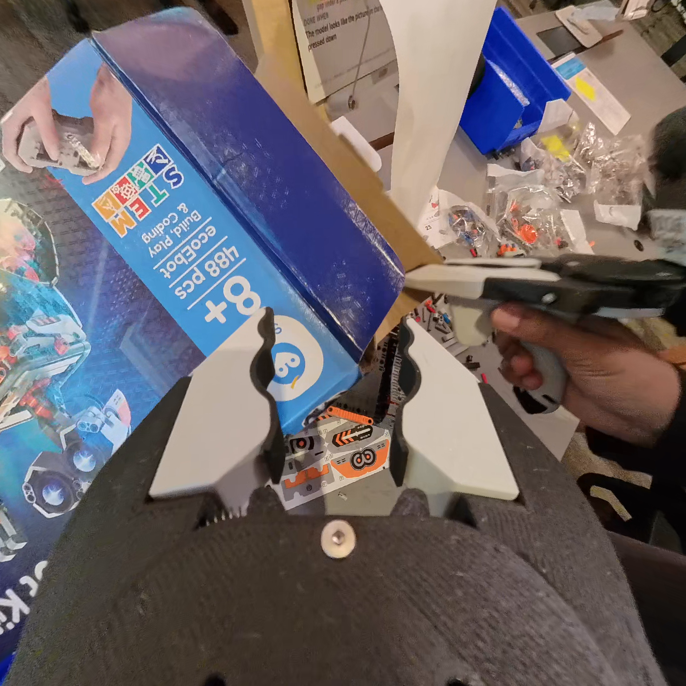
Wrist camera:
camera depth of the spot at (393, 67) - 36.4 centimeters
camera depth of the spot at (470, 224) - 51.1 centimeters
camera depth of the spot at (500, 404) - 8.3 centimeters
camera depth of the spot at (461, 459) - 6.8 centimeters
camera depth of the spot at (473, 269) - 19.2 centimeters
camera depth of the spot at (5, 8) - 110.5 centimeters
